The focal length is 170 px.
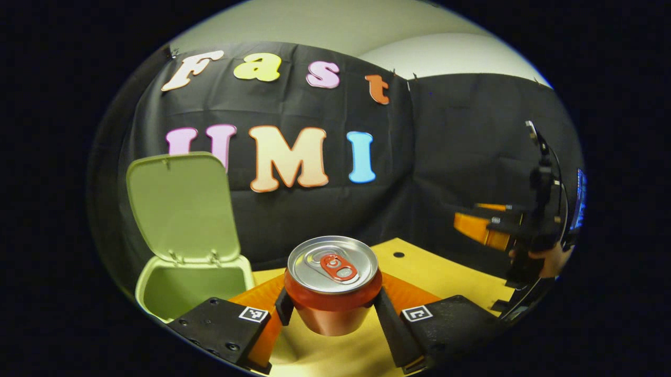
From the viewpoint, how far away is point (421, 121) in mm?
916

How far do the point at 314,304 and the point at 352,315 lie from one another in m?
0.032

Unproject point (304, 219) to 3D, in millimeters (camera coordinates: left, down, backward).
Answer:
(133, 152, -694)

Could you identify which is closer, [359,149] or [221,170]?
[221,170]

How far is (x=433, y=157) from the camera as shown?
87.4cm

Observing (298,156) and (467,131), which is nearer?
(298,156)

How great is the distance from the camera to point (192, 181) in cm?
15.9

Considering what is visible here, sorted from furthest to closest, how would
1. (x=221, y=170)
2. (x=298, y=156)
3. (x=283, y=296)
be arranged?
(x=298, y=156), (x=221, y=170), (x=283, y=296)

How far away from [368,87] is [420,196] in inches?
32.25

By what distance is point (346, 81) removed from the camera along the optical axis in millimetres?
723

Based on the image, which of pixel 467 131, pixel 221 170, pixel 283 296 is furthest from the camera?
pixel 467 131

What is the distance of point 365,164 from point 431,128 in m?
0.558

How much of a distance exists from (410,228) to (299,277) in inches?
42.50

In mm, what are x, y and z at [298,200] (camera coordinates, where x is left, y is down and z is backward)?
(151, 57, -669)

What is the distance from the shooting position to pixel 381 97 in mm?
835

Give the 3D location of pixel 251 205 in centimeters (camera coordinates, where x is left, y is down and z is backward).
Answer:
(32.1, 7.3, -58.0)

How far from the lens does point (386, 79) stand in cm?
86.1

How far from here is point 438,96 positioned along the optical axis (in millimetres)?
780

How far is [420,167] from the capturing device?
94.7cm

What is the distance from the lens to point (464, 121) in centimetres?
74.1

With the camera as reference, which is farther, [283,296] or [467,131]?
[467,131]

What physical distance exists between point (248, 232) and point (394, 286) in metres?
0.634

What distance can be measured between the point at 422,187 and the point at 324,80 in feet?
2.925
